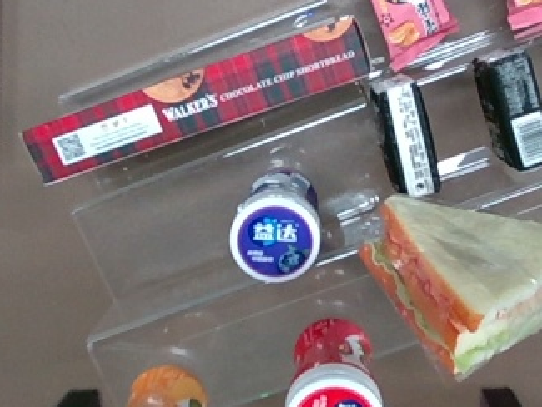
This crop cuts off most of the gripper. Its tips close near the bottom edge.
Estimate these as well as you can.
- Going 20 inches along the direction the fingers point: short of the blue-capped cup located at [276, 237] still?
- No.
- side-to-side offset of the blue-capped cup located at [276, 237] from fingertips
- Around 1.1 inches to the left.
